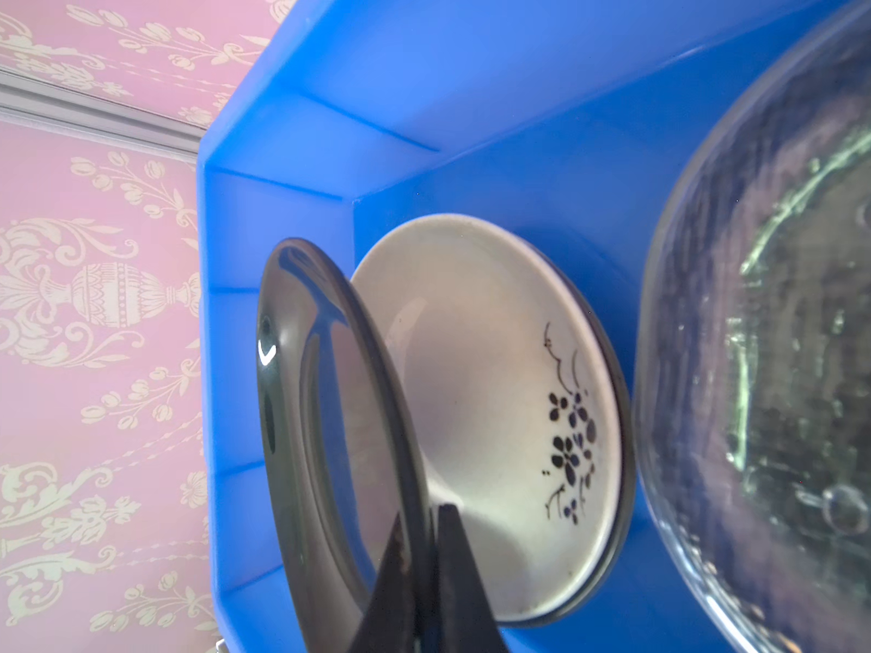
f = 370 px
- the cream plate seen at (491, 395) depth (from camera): 6 inches
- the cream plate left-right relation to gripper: right
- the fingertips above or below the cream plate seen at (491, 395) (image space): below
